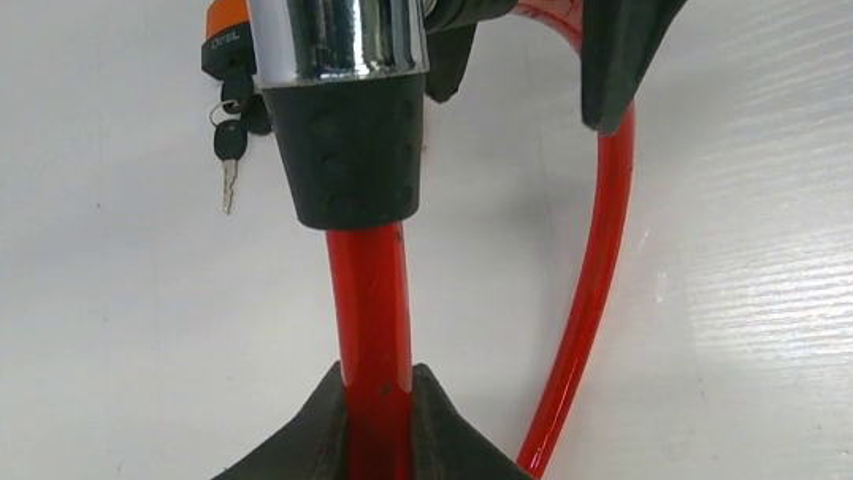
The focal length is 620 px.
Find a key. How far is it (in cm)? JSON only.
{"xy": [230, 135], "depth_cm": 35.2}
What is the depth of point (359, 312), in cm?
10.3
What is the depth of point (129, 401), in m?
0.378
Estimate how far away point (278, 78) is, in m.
0.086
